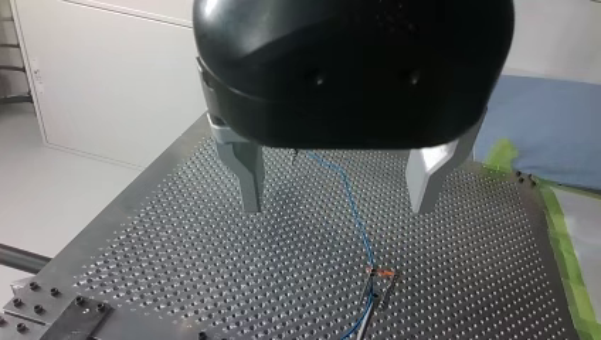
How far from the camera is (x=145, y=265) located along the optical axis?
64.5 centimetres

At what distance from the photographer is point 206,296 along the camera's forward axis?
615 millimetres

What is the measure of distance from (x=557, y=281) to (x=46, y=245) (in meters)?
1.60

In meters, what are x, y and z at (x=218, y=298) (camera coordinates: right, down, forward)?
(-0.124, 0.164, 0.617)

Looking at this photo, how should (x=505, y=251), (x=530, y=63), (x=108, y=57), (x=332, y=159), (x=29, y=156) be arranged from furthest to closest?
(x=29, y=156) > (x=108, y=57) > (x=530, y=63) > (x=332, y=159) > (x=505, y=251)

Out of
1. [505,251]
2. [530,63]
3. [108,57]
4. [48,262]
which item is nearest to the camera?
[48,262]

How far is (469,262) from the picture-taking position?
758 millimetres

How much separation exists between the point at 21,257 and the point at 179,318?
0.28 metres

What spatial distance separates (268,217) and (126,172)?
141.3 centimetres

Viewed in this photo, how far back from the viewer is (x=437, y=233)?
2.667 ft

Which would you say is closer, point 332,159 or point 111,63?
point 332,159

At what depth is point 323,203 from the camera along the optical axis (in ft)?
2.75

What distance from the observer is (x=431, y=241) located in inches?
31.07

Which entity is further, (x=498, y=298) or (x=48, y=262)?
(x=498, y=298)

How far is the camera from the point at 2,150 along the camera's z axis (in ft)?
6.42

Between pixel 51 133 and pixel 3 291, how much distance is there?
0.80 m

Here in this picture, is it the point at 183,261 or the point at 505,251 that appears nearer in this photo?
the point at 183,261

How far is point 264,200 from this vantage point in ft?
2.68

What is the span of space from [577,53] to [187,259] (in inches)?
54.04

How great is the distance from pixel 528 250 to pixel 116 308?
708mm

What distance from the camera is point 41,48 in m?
1.71

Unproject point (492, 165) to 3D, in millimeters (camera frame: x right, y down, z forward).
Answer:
(457, -45, 1056)

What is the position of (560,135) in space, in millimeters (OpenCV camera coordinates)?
(697, -132, 1181)
